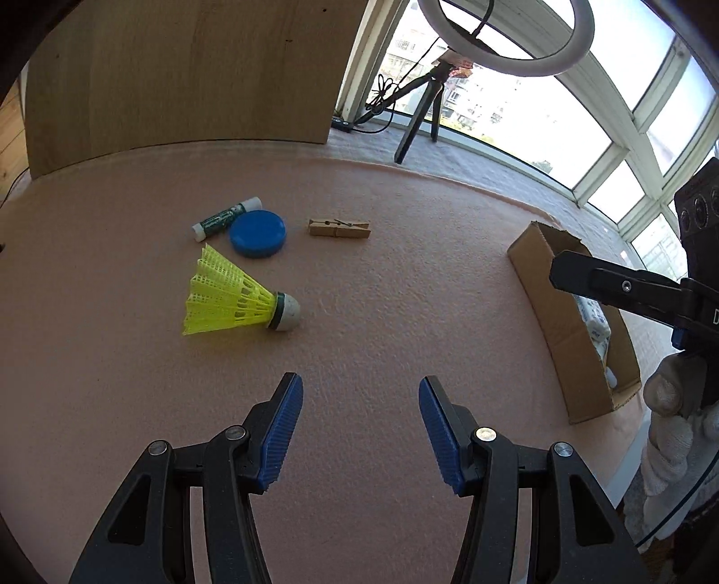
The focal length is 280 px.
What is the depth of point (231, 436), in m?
0.07
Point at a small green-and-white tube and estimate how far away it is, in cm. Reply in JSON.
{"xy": [226, 218], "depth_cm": 21.6}
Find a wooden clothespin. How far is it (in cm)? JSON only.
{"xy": [339, 228], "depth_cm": 25.3}
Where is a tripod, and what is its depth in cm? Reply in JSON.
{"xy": [423, 112], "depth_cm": 34.5}
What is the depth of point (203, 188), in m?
0.24
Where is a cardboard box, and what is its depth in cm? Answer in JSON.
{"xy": [571, 333], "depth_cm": 24.4}
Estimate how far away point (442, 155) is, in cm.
46.5
